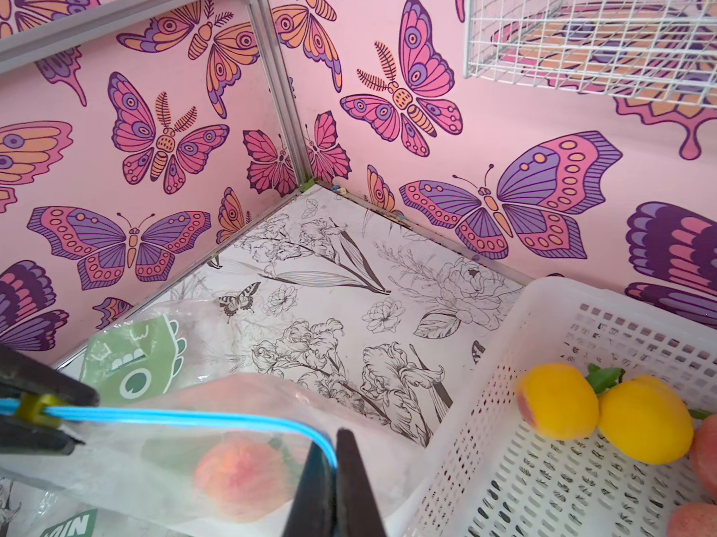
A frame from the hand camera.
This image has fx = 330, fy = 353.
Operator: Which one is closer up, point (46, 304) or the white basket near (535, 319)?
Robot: The white basket near (535, 319).
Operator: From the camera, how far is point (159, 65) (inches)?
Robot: 20.9 inches.
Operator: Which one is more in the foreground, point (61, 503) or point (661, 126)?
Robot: Point (661, 126).
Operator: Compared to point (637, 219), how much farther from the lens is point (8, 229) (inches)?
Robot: 2.8 inches.
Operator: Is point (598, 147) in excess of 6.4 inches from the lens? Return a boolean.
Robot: True
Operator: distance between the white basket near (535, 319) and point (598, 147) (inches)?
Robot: 7.4 inches.
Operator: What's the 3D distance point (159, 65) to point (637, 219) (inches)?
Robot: 27.9 inches.
